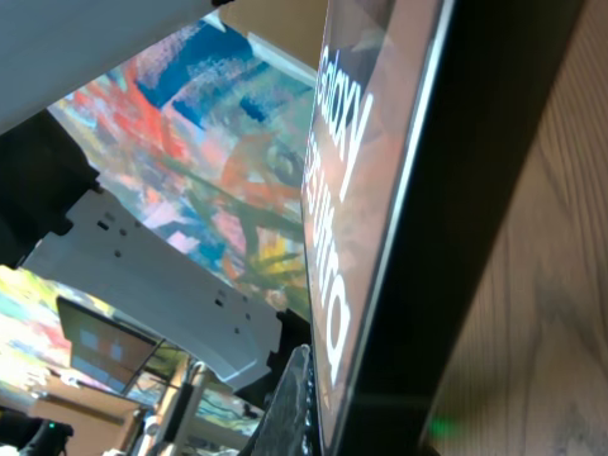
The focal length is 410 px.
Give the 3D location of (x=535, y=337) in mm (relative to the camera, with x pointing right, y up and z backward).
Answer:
(180, -85, -312)

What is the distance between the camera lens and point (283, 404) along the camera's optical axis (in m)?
0.071

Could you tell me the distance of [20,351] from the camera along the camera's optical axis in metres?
2.930

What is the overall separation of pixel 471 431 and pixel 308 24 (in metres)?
0.663

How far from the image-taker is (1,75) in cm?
21.4

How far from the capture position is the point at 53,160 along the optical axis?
0.921 feet

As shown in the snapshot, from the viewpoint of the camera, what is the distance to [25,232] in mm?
257

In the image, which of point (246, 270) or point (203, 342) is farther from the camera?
point (246, 270)

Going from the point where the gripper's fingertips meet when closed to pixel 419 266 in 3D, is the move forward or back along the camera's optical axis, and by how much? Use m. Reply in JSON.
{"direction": "back", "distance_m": 0.040}

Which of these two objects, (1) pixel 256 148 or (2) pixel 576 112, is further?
(1) pixel 256 148

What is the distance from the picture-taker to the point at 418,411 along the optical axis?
6.1cm

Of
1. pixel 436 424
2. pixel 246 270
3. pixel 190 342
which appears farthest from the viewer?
pixel 246 270

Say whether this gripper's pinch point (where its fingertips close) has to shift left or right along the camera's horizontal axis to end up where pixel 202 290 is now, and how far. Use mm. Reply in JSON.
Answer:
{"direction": "left", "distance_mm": 84}

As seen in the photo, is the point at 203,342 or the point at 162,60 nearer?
the point at 203,342

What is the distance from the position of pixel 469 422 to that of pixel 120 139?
1.018m

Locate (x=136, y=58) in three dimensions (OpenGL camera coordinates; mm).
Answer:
(-349, 353, -864)

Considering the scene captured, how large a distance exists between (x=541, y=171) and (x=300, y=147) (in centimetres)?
61.1

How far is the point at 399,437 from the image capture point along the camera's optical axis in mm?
63

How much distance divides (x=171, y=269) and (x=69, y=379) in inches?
139.76

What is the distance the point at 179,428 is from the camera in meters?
1.374

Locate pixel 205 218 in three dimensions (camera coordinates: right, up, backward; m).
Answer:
(-0.289, 0.028, -1.230)

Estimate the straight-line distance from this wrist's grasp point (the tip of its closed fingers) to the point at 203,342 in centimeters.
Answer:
25.4

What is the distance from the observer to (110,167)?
115.0cm

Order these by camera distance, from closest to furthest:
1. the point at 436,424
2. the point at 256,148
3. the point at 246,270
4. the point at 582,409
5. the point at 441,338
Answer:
the point at 441,338, the point at 582,409, the point at 436,424, the point at 256,148, the point at 246,270

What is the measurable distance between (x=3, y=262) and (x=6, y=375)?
4188 millimetres

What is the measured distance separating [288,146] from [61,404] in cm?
363.0

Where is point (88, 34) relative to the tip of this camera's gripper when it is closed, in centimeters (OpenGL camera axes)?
(-11.0, 13.0, -11.1)
